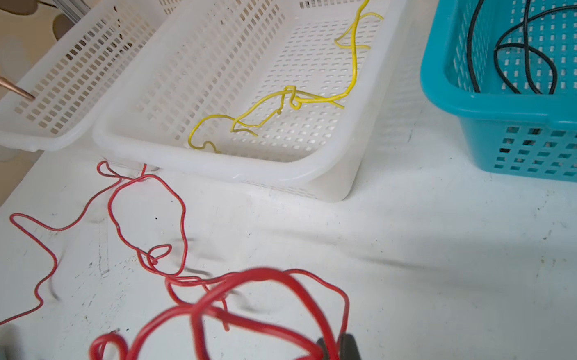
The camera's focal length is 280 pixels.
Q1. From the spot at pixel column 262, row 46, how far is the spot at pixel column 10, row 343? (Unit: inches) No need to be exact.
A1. 18

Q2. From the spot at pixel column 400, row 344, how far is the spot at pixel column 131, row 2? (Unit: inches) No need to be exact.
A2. 26

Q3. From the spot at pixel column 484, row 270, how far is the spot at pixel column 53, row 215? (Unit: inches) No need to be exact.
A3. 22

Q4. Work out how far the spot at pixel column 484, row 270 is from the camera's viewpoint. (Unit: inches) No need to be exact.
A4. 7

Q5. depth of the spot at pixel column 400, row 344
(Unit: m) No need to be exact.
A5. 0.17

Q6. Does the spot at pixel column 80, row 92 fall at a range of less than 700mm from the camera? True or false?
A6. True

